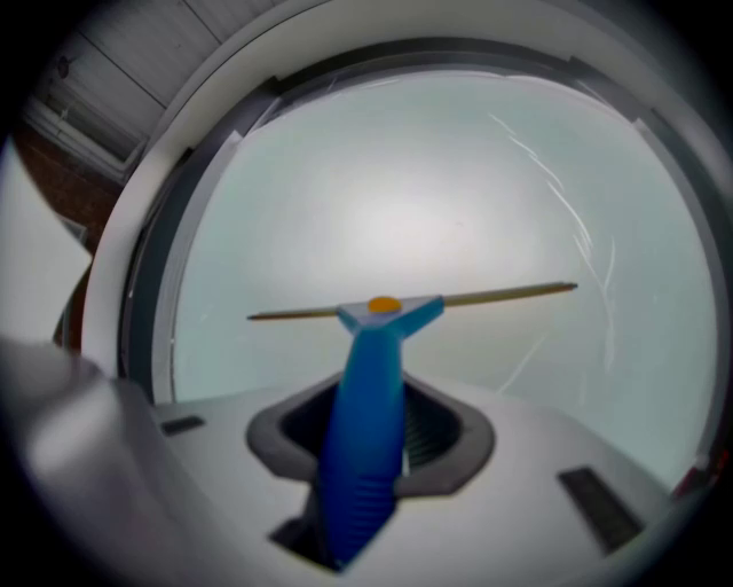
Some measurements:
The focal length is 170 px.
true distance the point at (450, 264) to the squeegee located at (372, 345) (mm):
114
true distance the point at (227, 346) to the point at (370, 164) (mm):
347
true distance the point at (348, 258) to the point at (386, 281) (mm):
51
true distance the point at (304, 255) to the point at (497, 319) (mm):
223
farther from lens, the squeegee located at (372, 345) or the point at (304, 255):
point at (304, 255)
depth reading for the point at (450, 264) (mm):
156
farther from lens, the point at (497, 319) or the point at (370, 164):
point at (370, 164)
